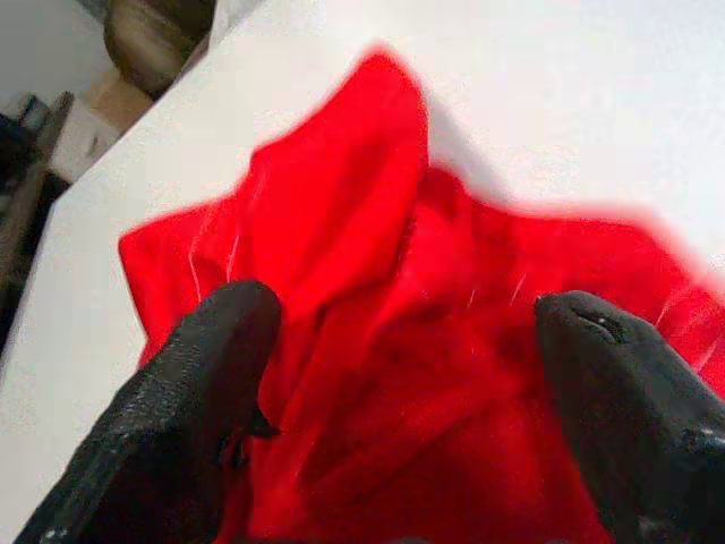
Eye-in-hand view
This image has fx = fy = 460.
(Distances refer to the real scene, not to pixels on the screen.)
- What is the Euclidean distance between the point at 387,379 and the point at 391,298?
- 2.0 centimetres.
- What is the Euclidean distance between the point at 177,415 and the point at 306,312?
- 6.0 centimetres.
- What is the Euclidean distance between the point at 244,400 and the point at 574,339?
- 5.9 centimetres.
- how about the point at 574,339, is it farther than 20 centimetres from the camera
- No.
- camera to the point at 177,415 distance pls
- 6.0 centimetres.
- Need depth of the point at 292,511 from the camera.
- 9.8 centimetres.
